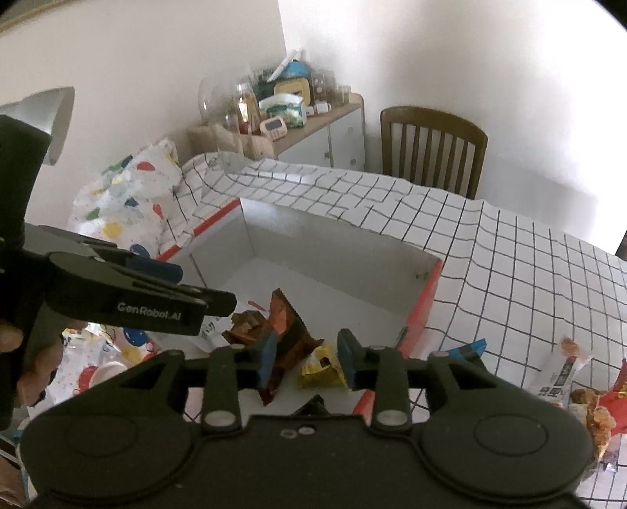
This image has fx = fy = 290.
Please tell me the depth of the point at <331, 101> as seen from the camera.
[A] 103cm [B] 212cm [C] 434cm

[A]

How far would I have to move to get from the point at <233, 73> to the point at <301, 71> in a straight line?
[A] 22cm [B] 37cm

[B]

What distance is the point at <229, 406> from the camera at?
[A] 3cm [B] 6cm

[B]

For this image, determine the depth of the point at <363, 221>.
[A] 22cm [B] 48cm [C] 103cm

[B]

What distance is the point at <315, 202> from the camera at?
[A] 172cm [B] 306cm [C] 55cm [D] 97cm

[C]

Give me the depth of the point at <301, 71>.
[A] 50cm [B] 25cm [C] 100cm

[C]

